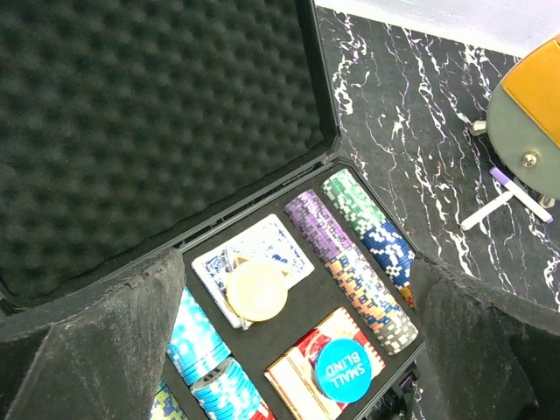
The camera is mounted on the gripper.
Seen from the camera, the yellow round button lies at a depth of 30.9 cm.
In reality, the yellow round button is 5.0 cm wide.
The distance separating the blue-backed card deck at (266,242) and the yellow round button at (255,282) is roughly 4.6 cm.
